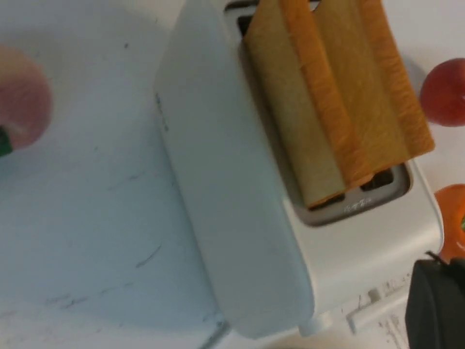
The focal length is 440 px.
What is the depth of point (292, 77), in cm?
23.0
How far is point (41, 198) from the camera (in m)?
0.335
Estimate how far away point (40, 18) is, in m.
0.380
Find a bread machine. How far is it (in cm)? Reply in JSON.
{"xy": [293, 257], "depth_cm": 23.0}
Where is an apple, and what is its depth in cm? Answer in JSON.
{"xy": [457, 86], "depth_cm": 49.9}
